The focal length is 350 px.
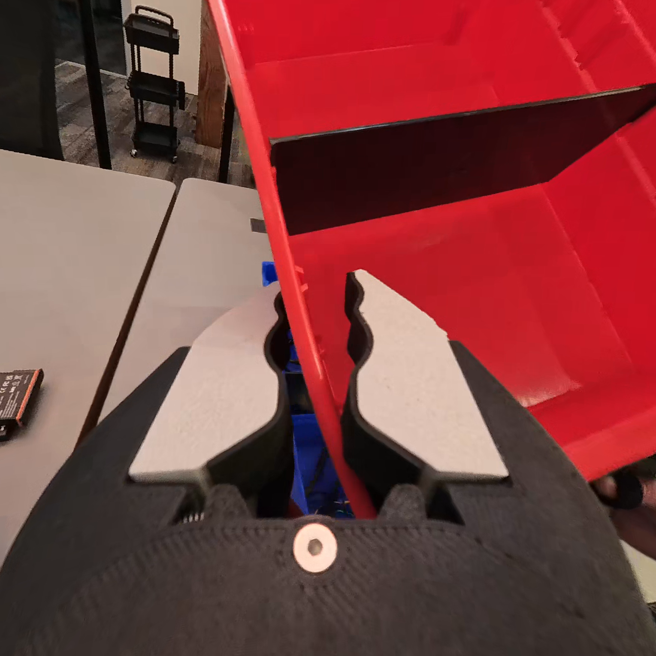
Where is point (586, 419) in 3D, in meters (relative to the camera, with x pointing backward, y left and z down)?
(-0.161, -0.115, 0.040)

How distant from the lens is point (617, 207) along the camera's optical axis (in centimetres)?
19.2

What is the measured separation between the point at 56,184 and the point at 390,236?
662 mm

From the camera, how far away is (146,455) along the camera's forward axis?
0.216ft

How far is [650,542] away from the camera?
0.956ft

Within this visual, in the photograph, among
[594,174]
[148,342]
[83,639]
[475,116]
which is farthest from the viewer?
[148,342]

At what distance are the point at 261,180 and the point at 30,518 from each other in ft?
0.307

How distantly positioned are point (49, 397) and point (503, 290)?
409 millimetres

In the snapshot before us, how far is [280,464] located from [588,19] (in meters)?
0.267

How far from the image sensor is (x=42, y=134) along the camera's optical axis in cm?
74.4

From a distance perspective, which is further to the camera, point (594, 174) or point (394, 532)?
point (594, 174)

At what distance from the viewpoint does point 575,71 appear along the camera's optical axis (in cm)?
19.2

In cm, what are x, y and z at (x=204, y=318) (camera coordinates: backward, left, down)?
(-45.1, 16.3, -1.4)

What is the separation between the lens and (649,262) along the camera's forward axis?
18.6 cm

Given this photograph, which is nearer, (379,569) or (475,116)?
(379,569)

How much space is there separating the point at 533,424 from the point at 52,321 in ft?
1.590

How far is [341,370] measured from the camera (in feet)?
0.597

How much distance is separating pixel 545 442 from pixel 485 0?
0.960 feet

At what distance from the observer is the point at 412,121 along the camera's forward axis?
0.419 feet

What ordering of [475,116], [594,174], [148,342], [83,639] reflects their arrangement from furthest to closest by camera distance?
[148,342]
[594,174]
[475,116]
[83,639]

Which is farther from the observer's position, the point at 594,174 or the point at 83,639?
the point at 594,174

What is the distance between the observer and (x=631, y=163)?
0.181 meters

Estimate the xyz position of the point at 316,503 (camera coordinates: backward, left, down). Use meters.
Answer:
(-0.328, 0.012, 0.160)
